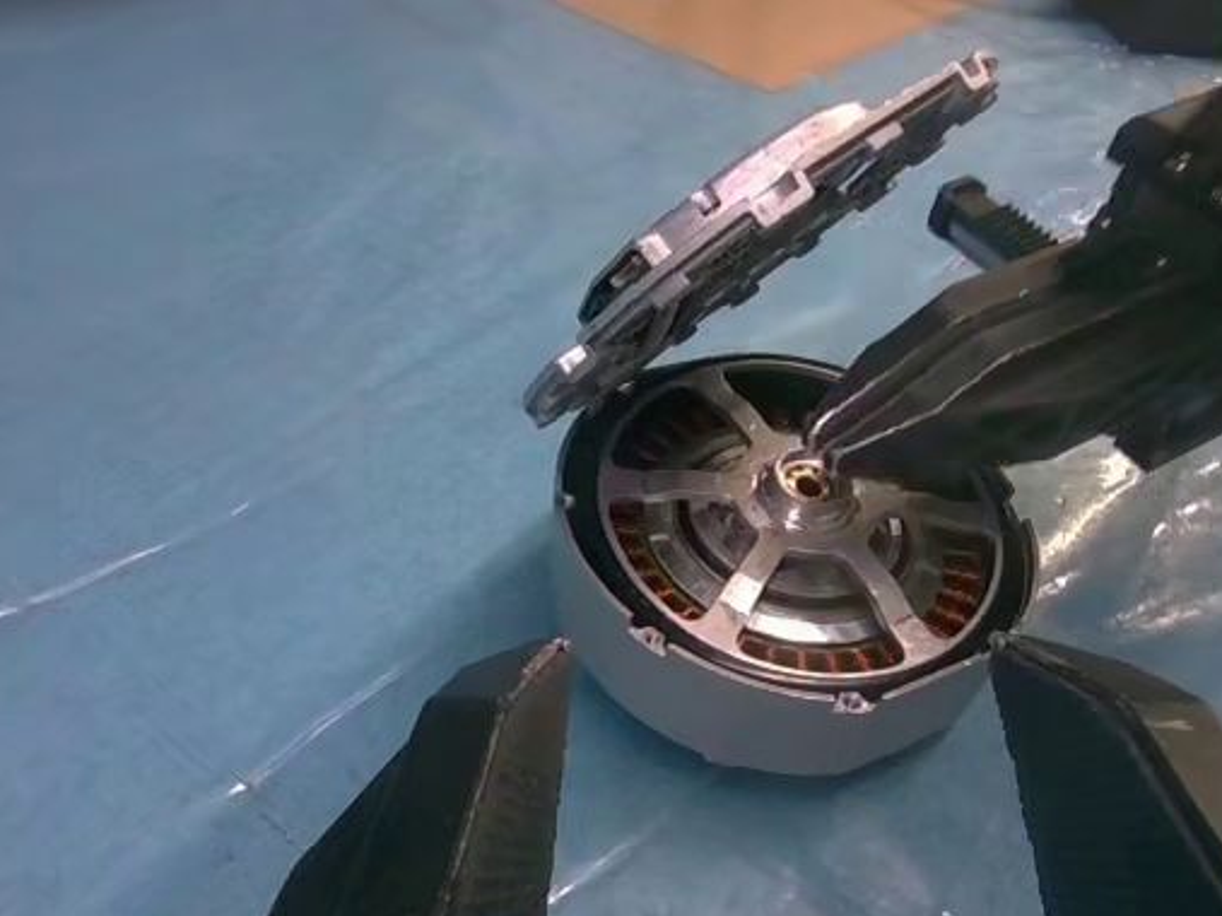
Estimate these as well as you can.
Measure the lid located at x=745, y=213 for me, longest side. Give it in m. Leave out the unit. 0.08
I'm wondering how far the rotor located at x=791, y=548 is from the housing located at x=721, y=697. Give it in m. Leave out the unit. 0.03
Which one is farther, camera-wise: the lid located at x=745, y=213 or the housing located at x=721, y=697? housing
